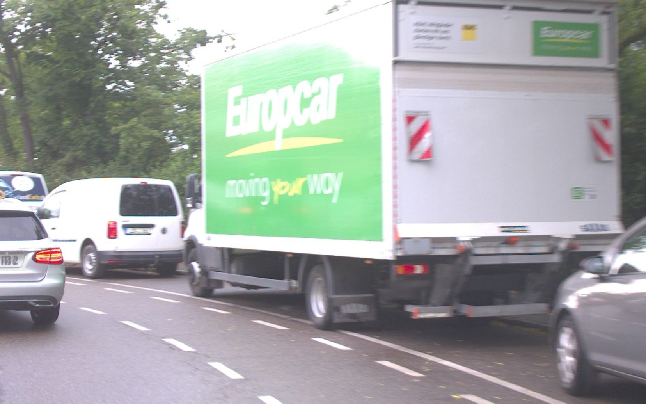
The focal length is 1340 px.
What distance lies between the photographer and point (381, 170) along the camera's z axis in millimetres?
13102

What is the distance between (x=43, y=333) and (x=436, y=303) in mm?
4353

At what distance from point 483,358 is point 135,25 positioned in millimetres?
20323

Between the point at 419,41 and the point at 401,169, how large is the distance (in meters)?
1.23

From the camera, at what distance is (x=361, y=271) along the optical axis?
14.6 m

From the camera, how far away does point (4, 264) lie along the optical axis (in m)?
13.8

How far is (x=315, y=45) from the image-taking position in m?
14.7

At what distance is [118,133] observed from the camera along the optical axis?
3365 cm

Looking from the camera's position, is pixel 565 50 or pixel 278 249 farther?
pixel 278 249

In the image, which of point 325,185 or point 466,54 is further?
point 325,185

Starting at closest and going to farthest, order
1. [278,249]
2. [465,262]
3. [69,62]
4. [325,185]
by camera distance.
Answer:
1. [465,262]
2. [325,185]
3. [278,249]
4. [69,62]

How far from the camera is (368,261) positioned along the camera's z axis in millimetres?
14282

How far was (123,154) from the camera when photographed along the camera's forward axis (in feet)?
109

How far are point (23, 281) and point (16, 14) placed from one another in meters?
21.6

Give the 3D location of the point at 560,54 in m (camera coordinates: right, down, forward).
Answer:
(2.35, -1.45, 13.26)

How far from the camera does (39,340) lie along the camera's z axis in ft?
45.4

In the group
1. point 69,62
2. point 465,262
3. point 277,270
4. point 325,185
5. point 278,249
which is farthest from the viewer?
point 69,62

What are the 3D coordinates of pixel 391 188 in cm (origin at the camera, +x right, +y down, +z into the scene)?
(66, -13, 1287)

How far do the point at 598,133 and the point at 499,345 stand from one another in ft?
7.66

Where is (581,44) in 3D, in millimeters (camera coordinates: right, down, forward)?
(2568, -1551, 13335)

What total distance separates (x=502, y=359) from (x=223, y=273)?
21.4 feet

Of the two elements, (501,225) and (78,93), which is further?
(78,93)

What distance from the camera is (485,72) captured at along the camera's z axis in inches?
509
